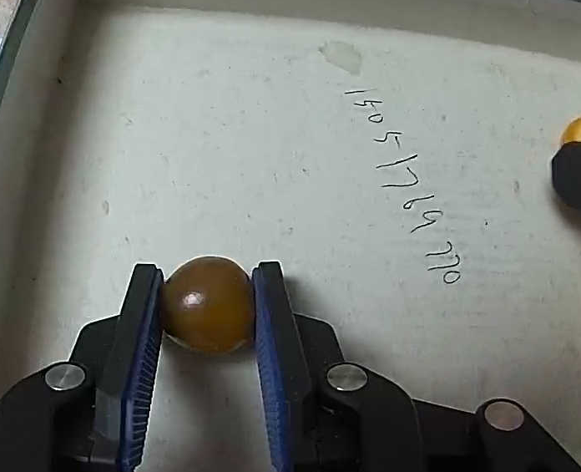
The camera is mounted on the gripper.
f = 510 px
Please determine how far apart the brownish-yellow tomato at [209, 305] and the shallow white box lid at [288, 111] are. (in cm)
6.4 cm
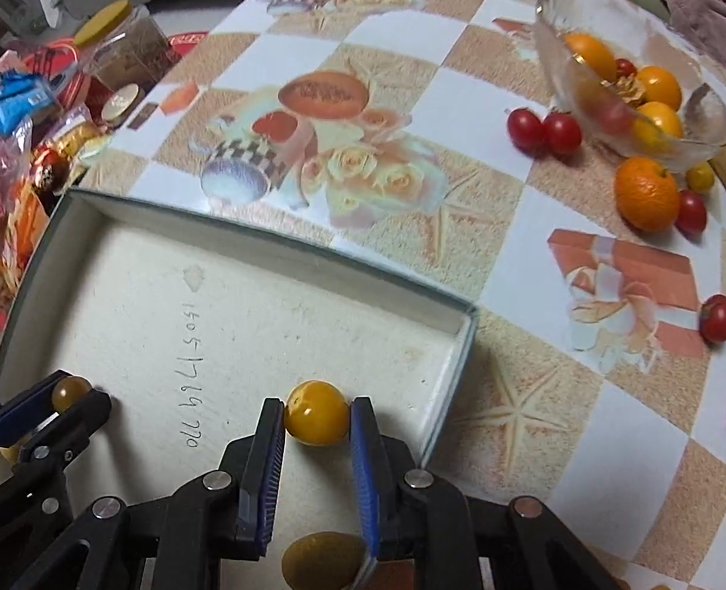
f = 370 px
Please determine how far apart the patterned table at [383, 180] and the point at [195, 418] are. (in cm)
13.4 cm
